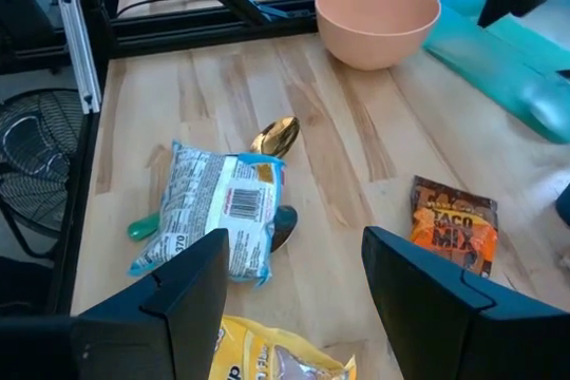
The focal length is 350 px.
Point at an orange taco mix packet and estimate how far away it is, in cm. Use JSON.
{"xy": [454, 232], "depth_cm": 28.8}
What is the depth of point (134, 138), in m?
0.39
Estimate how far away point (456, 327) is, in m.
0.06
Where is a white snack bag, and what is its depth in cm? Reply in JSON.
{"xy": [222, 194], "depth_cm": 27.8}
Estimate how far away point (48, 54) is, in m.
0.47
